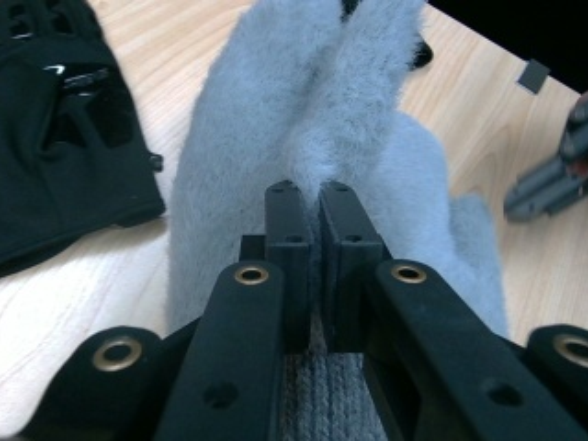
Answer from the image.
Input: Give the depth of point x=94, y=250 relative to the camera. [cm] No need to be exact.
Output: It's 20 centimeters away.
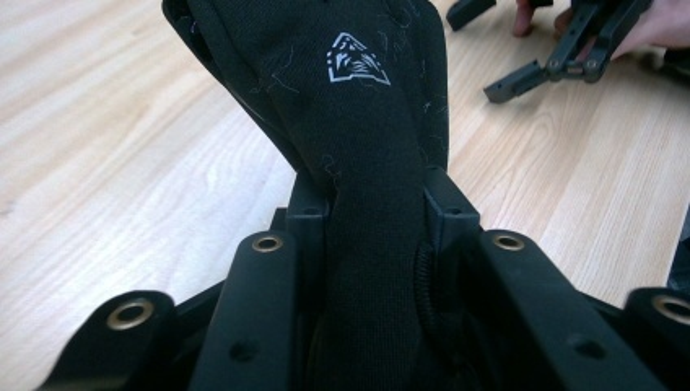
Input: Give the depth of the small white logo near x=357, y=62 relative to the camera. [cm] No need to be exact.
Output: It's 9 centimeters away.
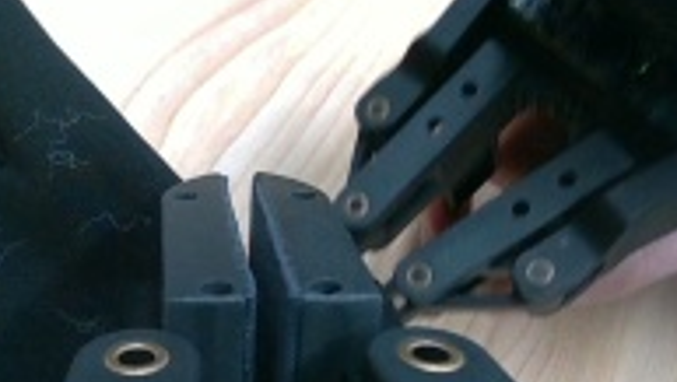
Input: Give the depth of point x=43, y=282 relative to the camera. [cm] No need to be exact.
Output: It's 18 centimeters away.
